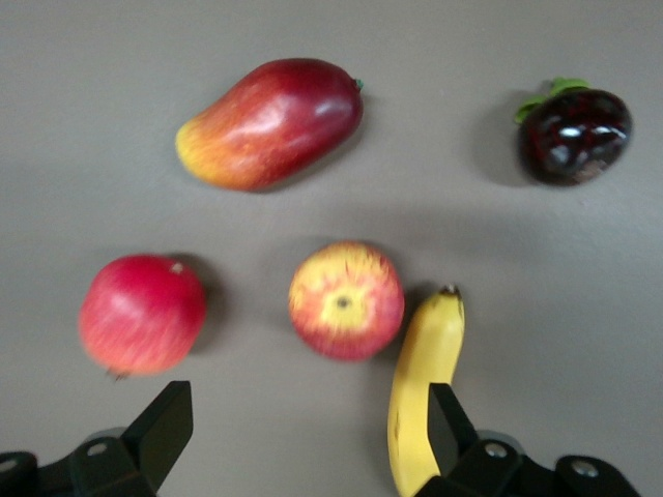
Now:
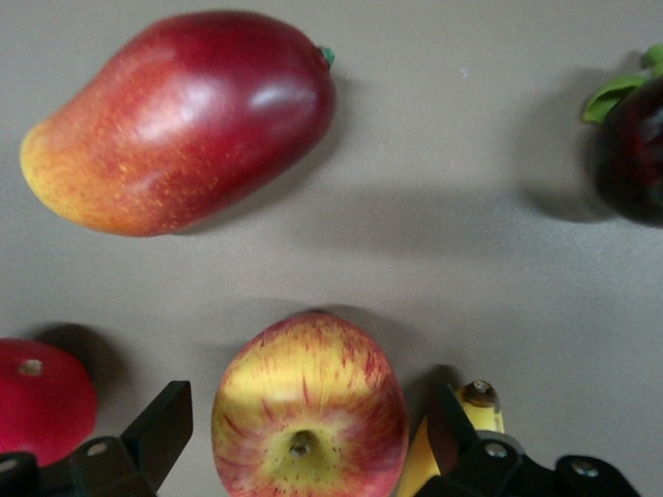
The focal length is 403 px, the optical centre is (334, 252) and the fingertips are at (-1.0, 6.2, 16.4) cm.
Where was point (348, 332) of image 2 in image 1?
[370, 247]
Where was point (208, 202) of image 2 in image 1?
[289, 168]
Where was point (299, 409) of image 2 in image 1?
[343, 279]
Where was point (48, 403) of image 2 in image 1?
[188, 289]
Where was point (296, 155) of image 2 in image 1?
[339, 142]
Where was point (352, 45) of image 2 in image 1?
[372, 74]
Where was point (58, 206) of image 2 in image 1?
[201, 170]
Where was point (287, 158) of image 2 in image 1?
[334, 143]
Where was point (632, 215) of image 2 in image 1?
[546, 181]
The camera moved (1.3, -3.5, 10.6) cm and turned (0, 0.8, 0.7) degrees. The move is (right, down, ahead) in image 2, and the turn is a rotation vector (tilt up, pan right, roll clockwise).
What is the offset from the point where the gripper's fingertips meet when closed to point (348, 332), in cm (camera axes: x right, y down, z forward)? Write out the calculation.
Same point in image 1: (370, 247)
Lens distortion: small
Without the rotation = (370, 247) rotated by (0, -0.8, -0.7) degrees = (364, 247)
Shift in y = 247 - 332 = -85 px
Pixels from centre = 247 - 252 = -5 px
Depth = (focal length · move down - pixels from centre · move ahead) / shift = (403 · (-3.5) - (-5) · 10.6) / (-85) = (-1410.5 - (-53)) / (-85) = -1357.5 / (-85) = 16.0 cm
Right of the camera = (x - centre x) · depth / focal length = (348 - 334) · 16.0 / 403 = 0.6 cm
Down from the camera = (y - centre y) · depth / focal length = (332 - 252) · 16.0 / 403 = 3.2 cm
Offset = (right, down, depth) - fingertips = (0.6, 3.2, 16.0) - (-1.0, 6.2, 16.4) = (1.6, -3.0, -0.4) cm
Would closing now pinch that exact spot? no
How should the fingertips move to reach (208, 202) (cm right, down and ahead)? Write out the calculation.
Same point in image 1: (289, 168)
Lens distortion: small
Without the rotation = (289, 168) rotated by (0, -0.8, -0.7) degrees = (282, 168)
Shift in x = 282 - 208 = 74 px
Pixels from centre = 282 - 334 = -52 px
Depth = (focal length · move right - pixels from centre · move ahead) / shift = (403 · 1.3 - (-52) · 10.6) / 74 = (523.9 - (-551.2)) / 74 = 1075.1 / 74 = 14.5 cm
Right of the camera = (x - centre x) · depth / focal length = (208 - 334) · 14.5 / 403 = -4.5 cm
Down from the camera = (y - centre y) · depth / focal length = (202 - 252) · 14.5 / 403 = -1.8 cm
Offset = (right, down, depth) - fingertips = (-4.5, -1.8, 14.5) - (-1.0, 6.2, 16.4) = (-3.5, -8.0, -1.9) cm
Would closing now pinch that exact spot? no
